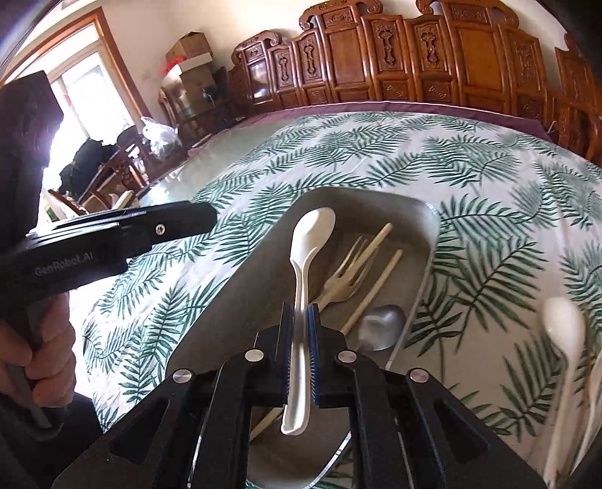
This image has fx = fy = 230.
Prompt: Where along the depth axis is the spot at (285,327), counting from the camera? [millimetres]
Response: It's 100 millimeters away.

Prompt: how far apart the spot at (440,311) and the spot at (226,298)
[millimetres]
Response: About 160 millimeters, straight-line.

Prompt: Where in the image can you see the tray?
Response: (421,211)

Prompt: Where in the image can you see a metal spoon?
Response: (382,325)

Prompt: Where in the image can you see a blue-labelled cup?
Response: I can't see the blue-labelled cup here.

